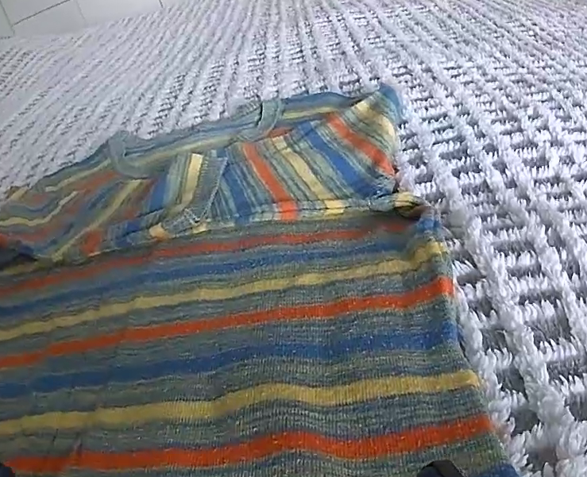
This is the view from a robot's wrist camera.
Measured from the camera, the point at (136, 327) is 26.4 centimeters away.
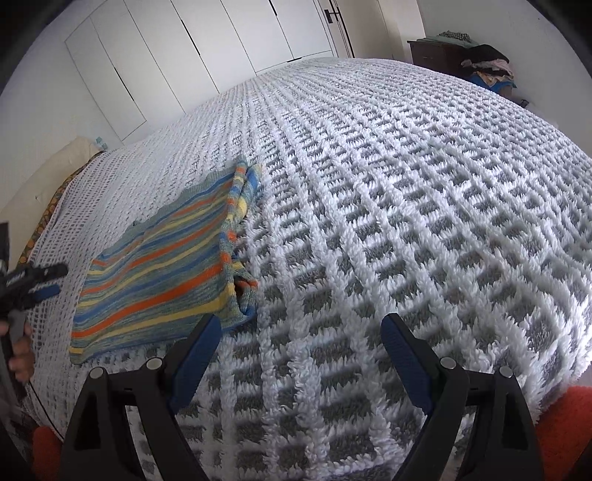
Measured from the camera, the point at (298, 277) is 17.6 centimeters away.
